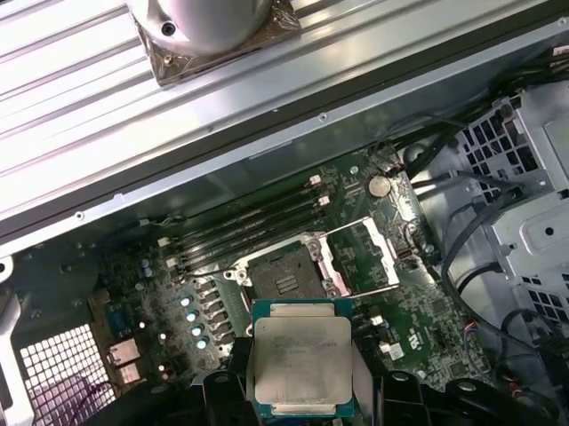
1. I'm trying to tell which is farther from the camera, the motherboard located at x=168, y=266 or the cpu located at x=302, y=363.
The motherboard.
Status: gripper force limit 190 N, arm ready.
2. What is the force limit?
The gripper force limit is 190 N.
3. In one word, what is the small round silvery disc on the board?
Battery
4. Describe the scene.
An open metal computer case holds a green circuit board with memory slots, cables and an open socket. In the foreground, black gripper fingers hold a square chip with a silver top. A ridged, shiny metal surface fills the upper part of the view.
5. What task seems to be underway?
A processor is being installed in or removed from a computer's motherboard.
